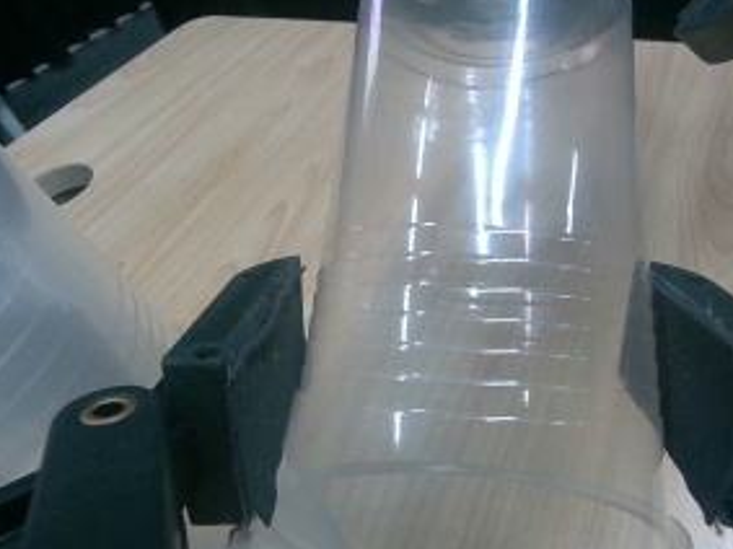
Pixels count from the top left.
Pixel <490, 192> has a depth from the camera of 3 inches.
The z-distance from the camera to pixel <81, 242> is 4 inches.
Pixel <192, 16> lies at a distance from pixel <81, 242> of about 60 inches.
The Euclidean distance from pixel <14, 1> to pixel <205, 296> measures 87 inches.
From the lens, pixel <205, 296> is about 11 inches away.
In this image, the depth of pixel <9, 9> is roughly 78 inches.
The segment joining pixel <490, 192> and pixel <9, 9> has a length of 95 inches.
